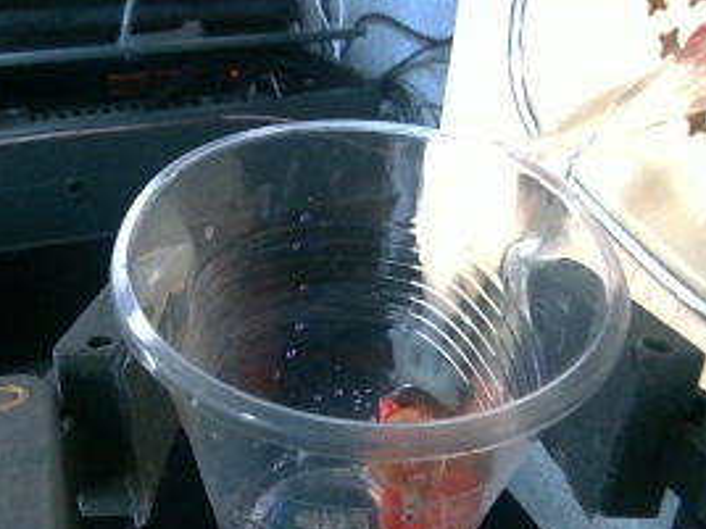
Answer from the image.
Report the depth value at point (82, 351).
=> roughly 7.2 centimeters
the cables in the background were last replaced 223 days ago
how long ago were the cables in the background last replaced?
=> they were last replaced 223 days ago.
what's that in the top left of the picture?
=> dark equipment with a small red light
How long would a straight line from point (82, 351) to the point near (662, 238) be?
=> roughly 15.0 centimeters
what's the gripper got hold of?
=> a clear plastic cup
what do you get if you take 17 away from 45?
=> 45 minus 17 is 28.
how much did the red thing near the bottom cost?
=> can't tell from the photo
